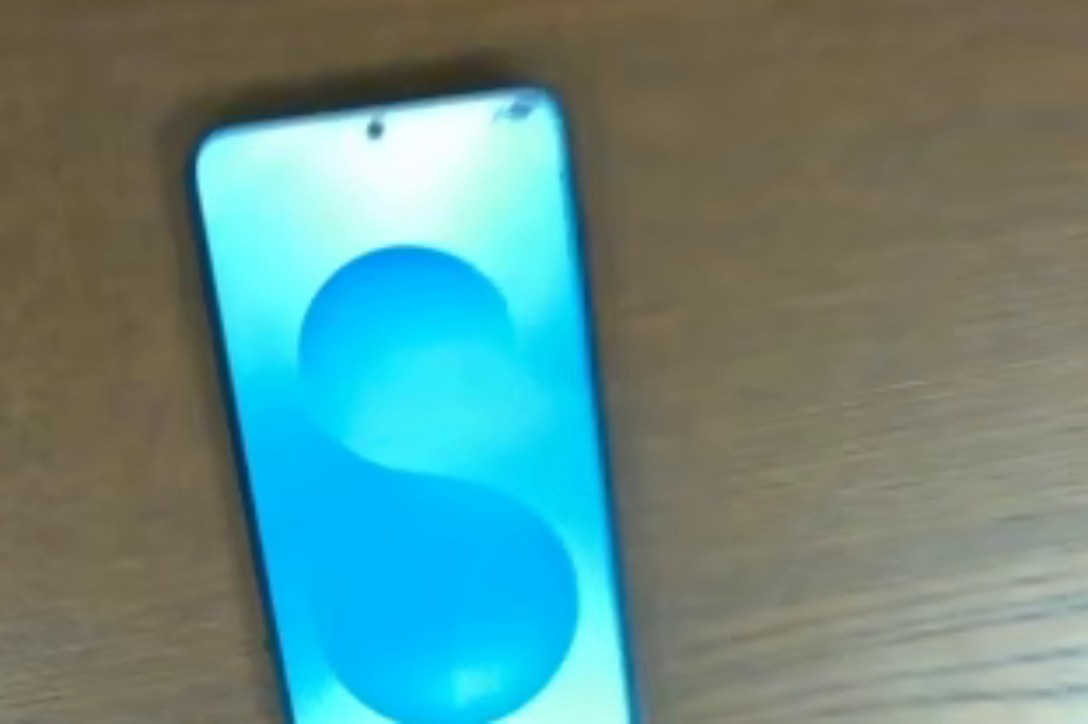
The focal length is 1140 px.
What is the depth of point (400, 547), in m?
0.242
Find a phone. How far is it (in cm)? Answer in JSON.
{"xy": [386, 211], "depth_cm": 23.2}
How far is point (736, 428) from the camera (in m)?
0.254
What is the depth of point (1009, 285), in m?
0.253
